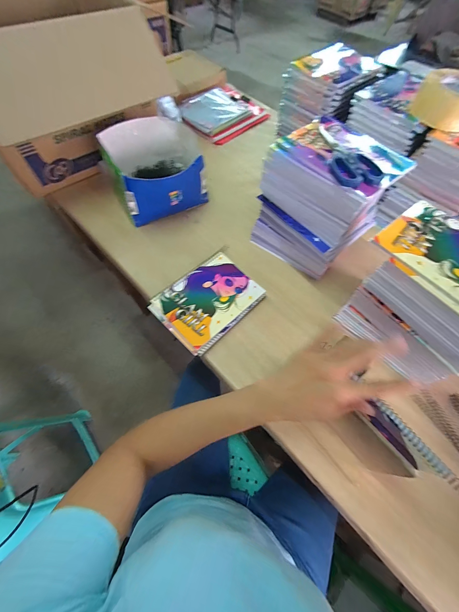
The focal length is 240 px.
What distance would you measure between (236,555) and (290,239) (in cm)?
51.8

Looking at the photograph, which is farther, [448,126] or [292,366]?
[448,126]

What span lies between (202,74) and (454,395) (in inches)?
52.64

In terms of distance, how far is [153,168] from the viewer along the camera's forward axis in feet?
2.369

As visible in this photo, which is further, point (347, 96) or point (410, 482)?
point (347, 96)

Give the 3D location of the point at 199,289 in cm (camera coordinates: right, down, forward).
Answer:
(-6.5, -3.7, 52.9)

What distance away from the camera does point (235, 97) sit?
99.6 cm

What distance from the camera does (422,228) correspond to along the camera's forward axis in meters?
0.384

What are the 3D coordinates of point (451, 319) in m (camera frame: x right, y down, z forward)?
(0.304, 0.018, 0.333)

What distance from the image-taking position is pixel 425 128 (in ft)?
1.655

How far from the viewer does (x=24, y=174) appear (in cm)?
61.4

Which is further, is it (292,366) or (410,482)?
(410,482)

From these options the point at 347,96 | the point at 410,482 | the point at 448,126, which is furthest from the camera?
the point at 347,96

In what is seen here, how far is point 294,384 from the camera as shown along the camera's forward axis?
29.3 centimetres

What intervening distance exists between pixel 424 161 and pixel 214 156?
0.565 meters

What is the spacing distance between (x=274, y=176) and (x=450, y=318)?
1.225 feet

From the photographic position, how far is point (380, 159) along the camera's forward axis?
1.426ft

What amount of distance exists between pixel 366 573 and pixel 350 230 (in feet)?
3.721

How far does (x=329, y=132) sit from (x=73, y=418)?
4.556 ft

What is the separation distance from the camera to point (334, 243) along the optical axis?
472 mm

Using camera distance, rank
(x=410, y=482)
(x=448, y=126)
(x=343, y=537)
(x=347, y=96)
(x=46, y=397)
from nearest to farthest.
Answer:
1. (x=410, y=482)
2. (x=448, y=126)
3. (x=347, y=96)
4. (x=343, y=537)
5. (x=46, y=397)

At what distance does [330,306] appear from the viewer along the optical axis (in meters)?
0.545

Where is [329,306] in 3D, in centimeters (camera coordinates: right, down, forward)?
(22.5, 0.0, 54.7)
